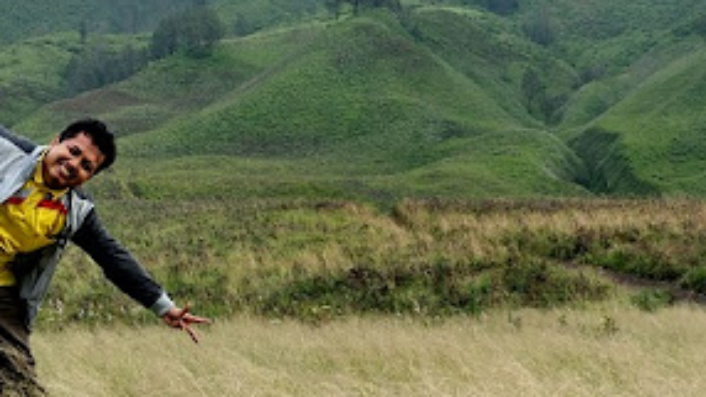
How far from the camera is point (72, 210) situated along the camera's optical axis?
17.1ft

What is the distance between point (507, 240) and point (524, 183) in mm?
43624

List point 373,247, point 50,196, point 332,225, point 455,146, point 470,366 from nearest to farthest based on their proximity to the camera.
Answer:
1. point 50,196
2. point 470,366
3. point 373,247
4. point 332,225
5. point 455,146

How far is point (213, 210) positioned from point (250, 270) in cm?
1655

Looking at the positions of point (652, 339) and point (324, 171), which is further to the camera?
point (324, 171)

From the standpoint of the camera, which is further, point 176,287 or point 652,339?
point 176,287

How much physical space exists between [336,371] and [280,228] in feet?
60.9

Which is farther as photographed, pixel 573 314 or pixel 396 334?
pixel 573 314

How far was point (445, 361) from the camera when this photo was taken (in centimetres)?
715

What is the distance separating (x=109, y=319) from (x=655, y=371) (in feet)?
25.9

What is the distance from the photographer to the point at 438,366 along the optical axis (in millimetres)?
6749

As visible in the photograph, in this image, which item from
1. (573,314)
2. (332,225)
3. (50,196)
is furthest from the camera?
(332,225)

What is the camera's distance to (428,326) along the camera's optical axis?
1035 centimetres

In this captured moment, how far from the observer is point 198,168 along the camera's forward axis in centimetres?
7096

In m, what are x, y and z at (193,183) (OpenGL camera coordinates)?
(-10.09, 0.94, -59.70)

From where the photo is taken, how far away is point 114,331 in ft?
34.0

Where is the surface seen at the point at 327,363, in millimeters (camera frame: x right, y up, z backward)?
(-201, -1419, -7715)

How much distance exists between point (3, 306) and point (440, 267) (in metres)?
11.0

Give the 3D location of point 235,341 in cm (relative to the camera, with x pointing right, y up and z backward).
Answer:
(-112, -141, -900)

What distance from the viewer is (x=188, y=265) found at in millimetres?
18700

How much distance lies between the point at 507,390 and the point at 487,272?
34.1ft

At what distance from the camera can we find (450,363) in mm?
6938

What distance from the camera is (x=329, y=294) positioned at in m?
14.4
